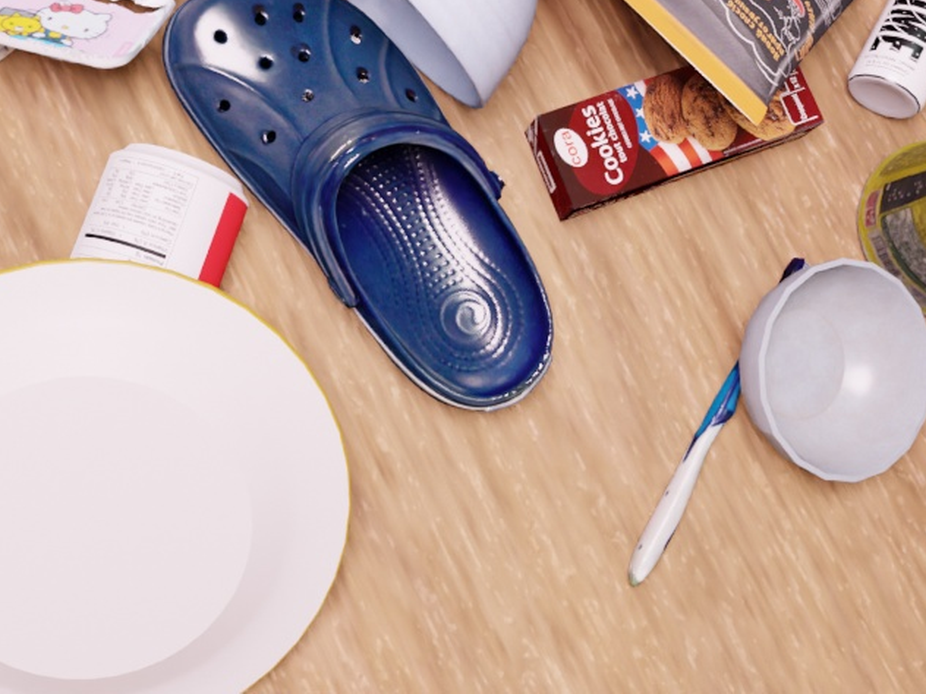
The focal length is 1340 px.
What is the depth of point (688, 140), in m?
0.678
